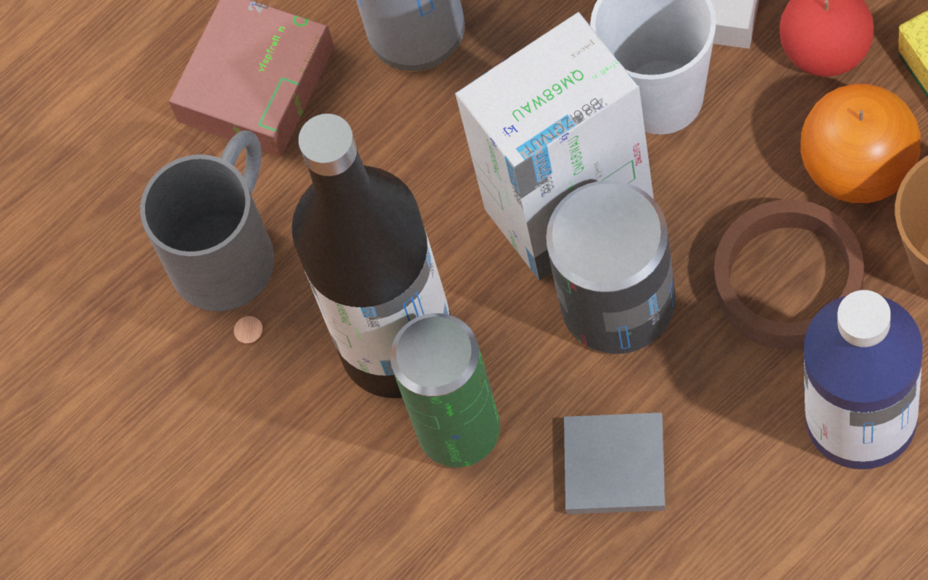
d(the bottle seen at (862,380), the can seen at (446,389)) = 0.24 m
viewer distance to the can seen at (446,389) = 1.77 m
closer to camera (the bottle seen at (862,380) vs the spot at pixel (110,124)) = the bottle seen at (862,380)
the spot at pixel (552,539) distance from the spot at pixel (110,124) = 0.42 m
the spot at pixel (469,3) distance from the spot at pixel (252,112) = 0.17 m
